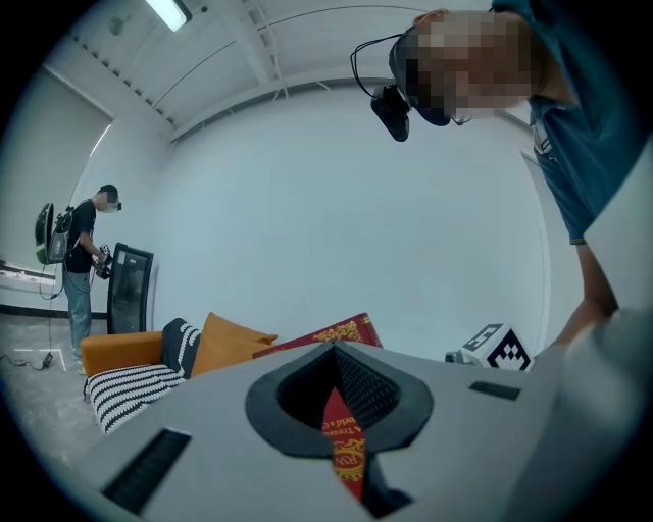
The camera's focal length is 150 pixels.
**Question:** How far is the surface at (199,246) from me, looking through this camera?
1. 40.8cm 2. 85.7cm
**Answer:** 2. 85.7cm

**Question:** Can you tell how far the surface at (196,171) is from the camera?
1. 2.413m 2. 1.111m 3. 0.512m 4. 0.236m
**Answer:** 2. 1.111m

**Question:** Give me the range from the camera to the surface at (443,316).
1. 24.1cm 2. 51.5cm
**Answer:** 2. 51.5cm

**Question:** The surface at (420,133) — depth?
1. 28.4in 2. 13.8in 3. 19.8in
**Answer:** 1. 28.4in

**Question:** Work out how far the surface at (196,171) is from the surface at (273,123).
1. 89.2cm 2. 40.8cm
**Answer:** 1. 89.2cm

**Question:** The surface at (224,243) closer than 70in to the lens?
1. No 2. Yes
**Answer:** 2. Yes

